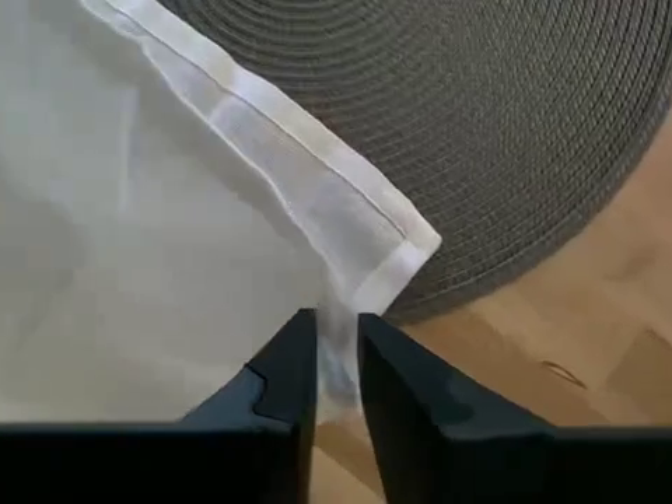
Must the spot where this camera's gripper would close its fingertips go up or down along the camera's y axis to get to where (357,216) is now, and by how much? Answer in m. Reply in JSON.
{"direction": "up", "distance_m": 0.033}

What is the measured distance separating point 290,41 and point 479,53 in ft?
0.29

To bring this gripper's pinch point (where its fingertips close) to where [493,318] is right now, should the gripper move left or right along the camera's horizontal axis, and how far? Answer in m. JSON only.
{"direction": "right", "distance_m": 0.067}

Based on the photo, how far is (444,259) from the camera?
0.20 meters

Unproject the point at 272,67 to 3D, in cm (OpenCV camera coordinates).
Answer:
(-2.9, -8.4, 20.5)

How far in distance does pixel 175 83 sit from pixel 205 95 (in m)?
0.01

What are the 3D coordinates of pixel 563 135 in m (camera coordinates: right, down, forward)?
(0.102, -0.053, 0.214)

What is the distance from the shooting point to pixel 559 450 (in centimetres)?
4.0

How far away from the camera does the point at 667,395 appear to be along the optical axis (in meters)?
0.21

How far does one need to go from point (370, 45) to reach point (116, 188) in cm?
13.0

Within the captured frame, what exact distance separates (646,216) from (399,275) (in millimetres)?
120

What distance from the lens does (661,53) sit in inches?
8.72

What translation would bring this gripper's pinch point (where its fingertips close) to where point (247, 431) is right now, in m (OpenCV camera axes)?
(-0.008, -0.004, -0.073)

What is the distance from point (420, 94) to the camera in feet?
0.69

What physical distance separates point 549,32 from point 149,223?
202 millimetres

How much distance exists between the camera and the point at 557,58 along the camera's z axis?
0.715ft

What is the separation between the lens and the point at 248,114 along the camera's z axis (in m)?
0.18

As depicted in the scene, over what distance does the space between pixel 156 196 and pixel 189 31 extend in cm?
7.3

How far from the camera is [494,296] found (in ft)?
0.67

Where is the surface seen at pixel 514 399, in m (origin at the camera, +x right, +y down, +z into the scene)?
(0.077, 0.064, 0.203)

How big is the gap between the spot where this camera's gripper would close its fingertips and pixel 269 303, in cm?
8.0

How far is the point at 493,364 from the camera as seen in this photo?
0.20 metres
